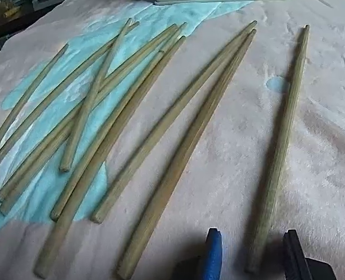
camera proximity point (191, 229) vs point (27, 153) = point (191, 229)
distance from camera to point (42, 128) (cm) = 24
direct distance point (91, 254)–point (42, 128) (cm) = 14
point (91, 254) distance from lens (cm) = 14
